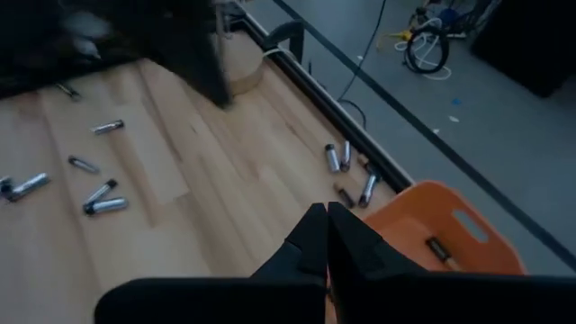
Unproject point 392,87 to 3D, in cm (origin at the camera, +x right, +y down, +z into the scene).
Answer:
(65.2, -47.5, 185.4)

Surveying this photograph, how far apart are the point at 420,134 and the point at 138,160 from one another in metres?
1.56

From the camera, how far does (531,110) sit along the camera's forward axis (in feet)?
6.04

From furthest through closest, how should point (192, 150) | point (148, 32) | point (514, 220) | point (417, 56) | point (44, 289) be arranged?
point (417, 56) > point (514, 220) > point (192, 150) > point (44, 289) > point (148, 32)

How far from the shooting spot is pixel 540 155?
5.377 feet

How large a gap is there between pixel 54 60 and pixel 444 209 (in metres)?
0.64

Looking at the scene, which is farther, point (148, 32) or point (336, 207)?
point (148, 32)

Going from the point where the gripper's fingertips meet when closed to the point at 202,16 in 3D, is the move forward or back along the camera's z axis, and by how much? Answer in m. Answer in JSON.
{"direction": "forward", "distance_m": 0.073}

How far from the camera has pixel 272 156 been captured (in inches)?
17.73

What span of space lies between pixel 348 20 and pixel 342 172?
216.3cm

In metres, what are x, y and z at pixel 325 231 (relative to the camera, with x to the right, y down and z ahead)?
(0.010, 0.019, 0.080)

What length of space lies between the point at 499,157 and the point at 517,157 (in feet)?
0.35

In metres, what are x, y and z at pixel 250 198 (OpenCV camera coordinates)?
(-0.054, 0.049, 0.408)

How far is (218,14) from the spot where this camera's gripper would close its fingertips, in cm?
15.1

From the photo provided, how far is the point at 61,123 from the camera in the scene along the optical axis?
17.61 inches

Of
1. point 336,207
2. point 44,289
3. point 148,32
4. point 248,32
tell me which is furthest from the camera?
point 248,32

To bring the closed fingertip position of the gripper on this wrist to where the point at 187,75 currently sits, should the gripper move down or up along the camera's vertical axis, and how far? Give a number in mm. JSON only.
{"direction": "up", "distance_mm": 77}

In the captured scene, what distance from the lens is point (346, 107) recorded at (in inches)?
67.37

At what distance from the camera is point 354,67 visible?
1933mm

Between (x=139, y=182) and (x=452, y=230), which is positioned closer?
(x=452, y=230)

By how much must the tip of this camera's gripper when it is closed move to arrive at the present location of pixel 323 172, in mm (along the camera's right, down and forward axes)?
(40, -4, 332)

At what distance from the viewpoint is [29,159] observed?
40.8 cm

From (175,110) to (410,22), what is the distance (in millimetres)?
2345

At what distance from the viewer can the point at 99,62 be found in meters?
0.51

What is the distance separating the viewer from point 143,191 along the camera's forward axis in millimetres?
398

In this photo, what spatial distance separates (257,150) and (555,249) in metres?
1.58

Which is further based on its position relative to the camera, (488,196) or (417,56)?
(417,56)
